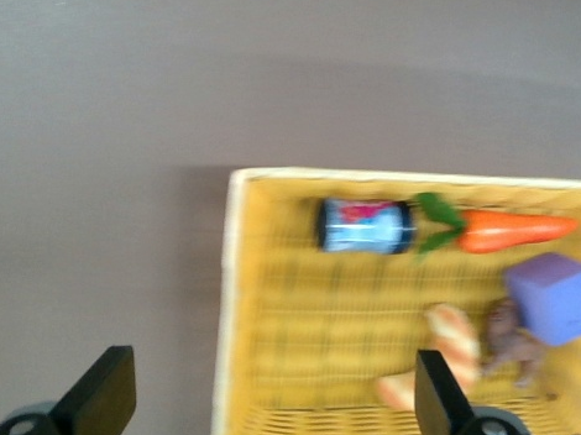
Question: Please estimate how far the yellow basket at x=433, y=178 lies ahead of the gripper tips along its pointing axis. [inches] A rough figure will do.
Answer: About 9 inches.

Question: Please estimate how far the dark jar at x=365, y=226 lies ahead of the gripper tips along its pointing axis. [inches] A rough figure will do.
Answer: About 9 inches.

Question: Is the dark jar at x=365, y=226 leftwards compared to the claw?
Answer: No.

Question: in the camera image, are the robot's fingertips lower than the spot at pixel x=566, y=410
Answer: No.

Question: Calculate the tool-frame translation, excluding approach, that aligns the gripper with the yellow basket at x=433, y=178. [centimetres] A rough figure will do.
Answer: Move 11 centimetres right and 4 centimetres up.

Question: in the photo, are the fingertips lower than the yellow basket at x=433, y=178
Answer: Yes.

